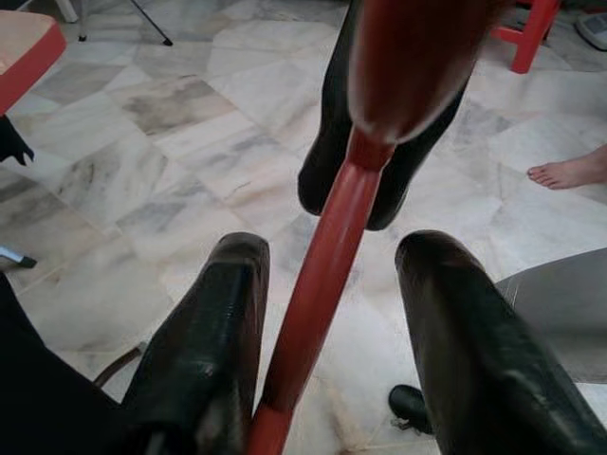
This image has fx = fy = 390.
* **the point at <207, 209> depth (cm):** 107.5
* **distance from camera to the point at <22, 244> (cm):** 102.4
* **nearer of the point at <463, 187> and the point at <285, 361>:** point at <285, 361>
